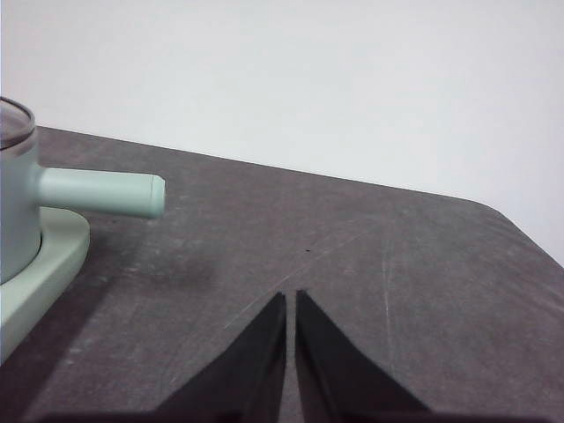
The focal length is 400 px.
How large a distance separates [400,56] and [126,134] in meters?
0.494

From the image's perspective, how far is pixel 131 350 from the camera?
0.967 ft

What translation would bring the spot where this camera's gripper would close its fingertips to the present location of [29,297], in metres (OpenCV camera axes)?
(-0.163, 0.025, 0.126)

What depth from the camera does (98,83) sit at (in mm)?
679

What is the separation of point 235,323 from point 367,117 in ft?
1.588

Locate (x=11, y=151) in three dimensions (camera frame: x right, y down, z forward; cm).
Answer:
(-16.3, -3.5, 23.4)

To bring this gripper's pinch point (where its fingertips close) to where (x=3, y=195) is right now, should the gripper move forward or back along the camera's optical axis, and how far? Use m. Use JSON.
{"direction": "forward", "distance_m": 0.111}

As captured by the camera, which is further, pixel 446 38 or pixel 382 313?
pixel 446 38

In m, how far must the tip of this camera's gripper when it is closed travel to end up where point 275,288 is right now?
0.279

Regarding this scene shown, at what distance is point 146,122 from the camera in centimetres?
70.7

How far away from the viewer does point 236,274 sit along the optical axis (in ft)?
1.335

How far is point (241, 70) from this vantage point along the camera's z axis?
67.1 cm

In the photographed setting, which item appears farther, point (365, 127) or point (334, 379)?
point (365, 127)

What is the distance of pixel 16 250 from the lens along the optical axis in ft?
0.846

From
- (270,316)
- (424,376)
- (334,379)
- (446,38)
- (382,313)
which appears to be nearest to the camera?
(334,379)

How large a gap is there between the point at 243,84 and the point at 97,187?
464 millimetres

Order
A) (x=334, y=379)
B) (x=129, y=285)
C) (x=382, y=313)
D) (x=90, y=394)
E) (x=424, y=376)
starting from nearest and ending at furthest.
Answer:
1. (x=334, y=379)
2. (x=90, y=394)
3. (x=424, y=376)
4. (x=129, y=285)
5. (x=382, y=313)

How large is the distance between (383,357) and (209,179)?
1.294 ft

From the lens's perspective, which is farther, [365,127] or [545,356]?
[365,127]

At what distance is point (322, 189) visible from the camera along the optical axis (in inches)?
26.90

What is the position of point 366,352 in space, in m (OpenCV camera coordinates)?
(0.066, 0.122, 0.340)

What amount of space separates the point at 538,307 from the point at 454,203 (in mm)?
312

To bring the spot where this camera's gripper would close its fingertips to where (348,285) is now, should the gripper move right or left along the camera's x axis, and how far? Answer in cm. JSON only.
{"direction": "right", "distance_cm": 6.3}

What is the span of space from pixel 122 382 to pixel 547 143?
776mm

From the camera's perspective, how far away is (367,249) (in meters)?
0.512

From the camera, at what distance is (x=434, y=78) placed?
2.221 ft

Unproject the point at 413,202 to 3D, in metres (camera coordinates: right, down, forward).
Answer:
(0.223, -0.014, 0.711)
